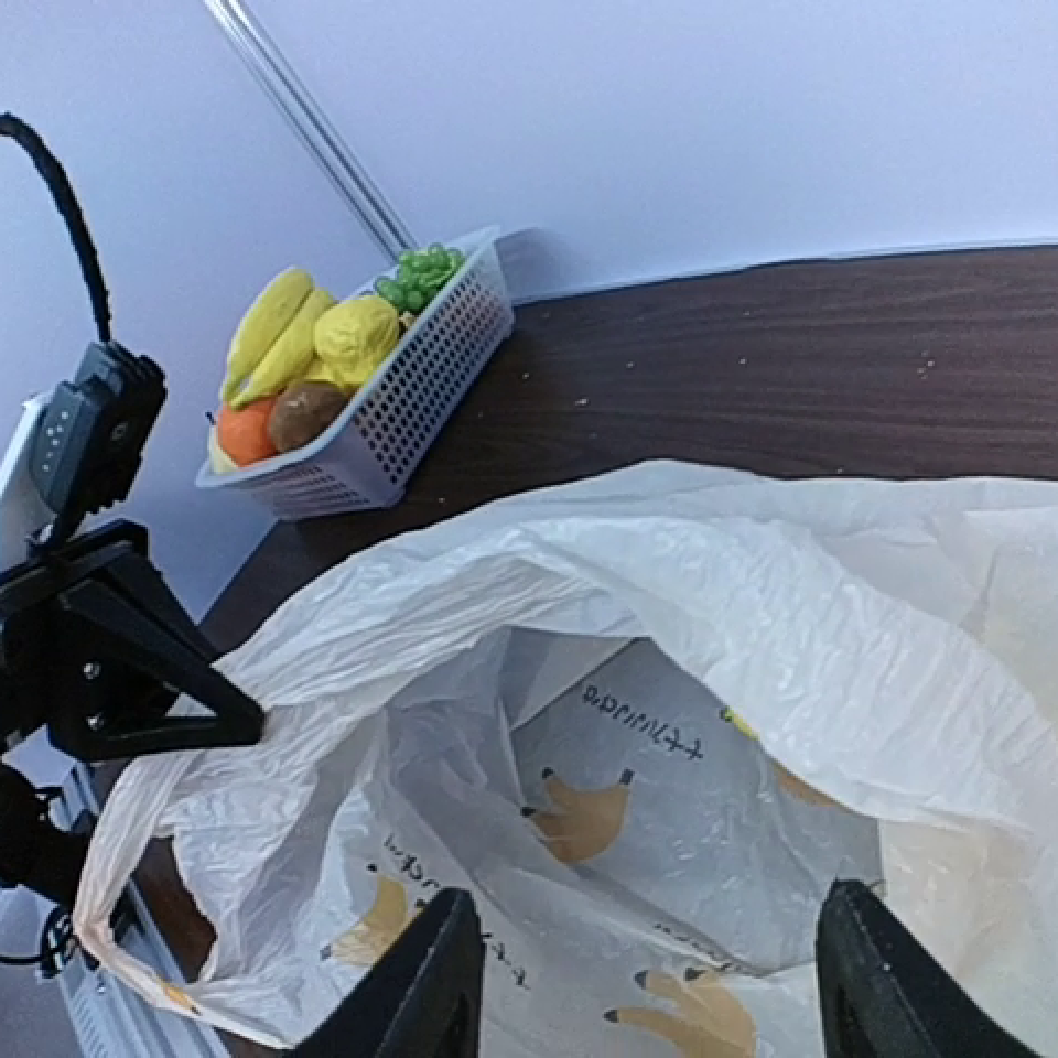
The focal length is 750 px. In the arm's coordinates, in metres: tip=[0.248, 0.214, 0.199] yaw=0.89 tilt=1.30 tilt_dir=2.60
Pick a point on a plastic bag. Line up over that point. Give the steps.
Plastic bag: at (964, 662)
Spot straight below the gripper: (899, 1049)
Offset right in the picture ≈ 0.052 m
Offset up in the picture ≈ 0.060 m
Picture right, in the arm's axes = (cos(yaw), sin(yaw)) = (cos(0.89), sin(0.89)) = (0.629, 0.777)
Picture up, in the arm's axes = (-sin(yaw), cos(yaw)) = (-0.777, 0.629)
Move = offset right × picture right + offset up × picture up = 0.052 × (0.629, 0.777) + 0.060 × (-0.777, 0.629) = (-0.014, 0.078) m
New position = tip + move = (0.248, 0.214) + (-0.014, 0.078) = (0.234, 0.292) m
Length of the move = √((-0.014)² + 0.078²) = 0.079 m
Lined up before the move (within 0.02 m)? 0.079 ≥ 0.02, so no
